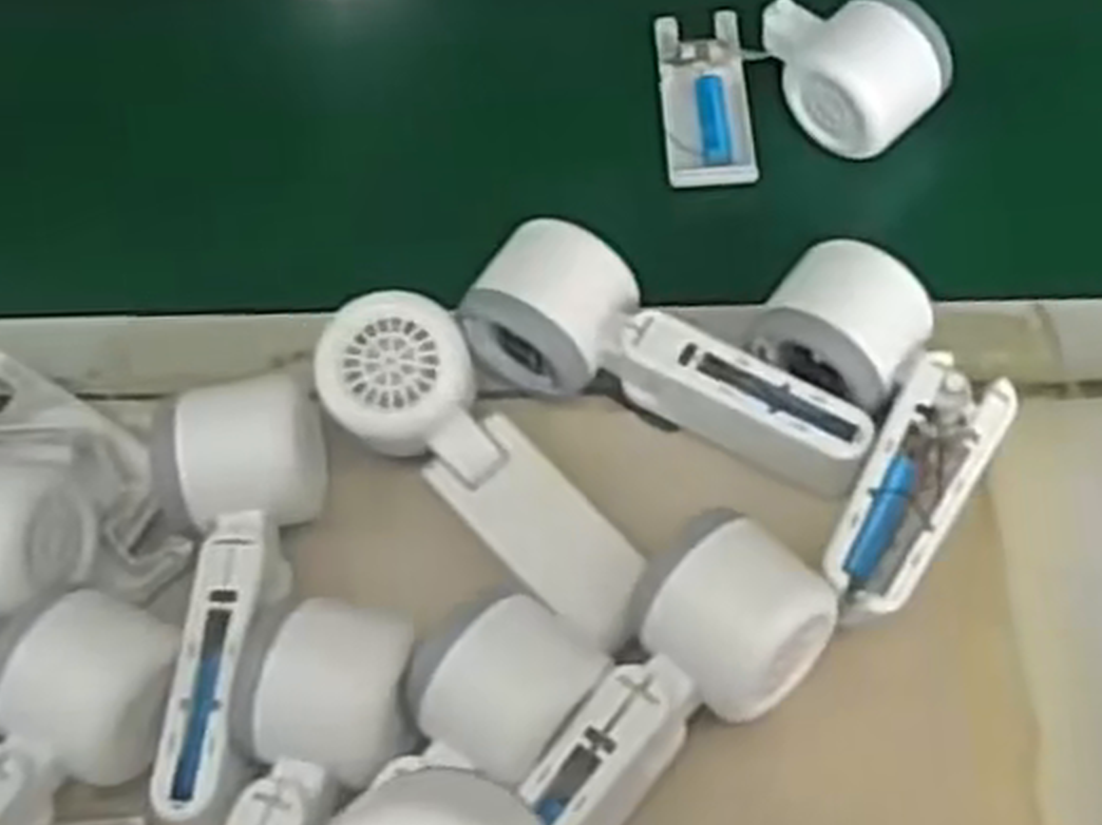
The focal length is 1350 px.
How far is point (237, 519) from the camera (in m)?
0.469
